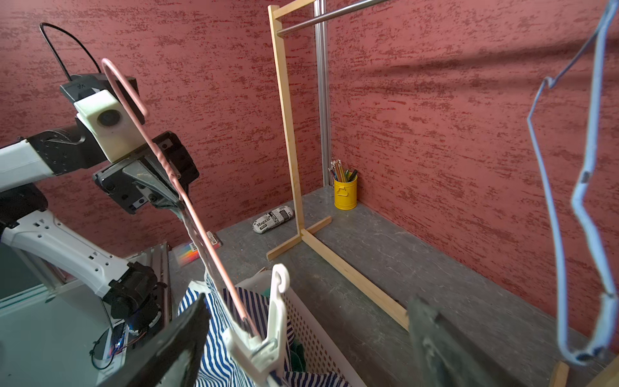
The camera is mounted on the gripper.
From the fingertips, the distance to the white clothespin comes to 2 inches.
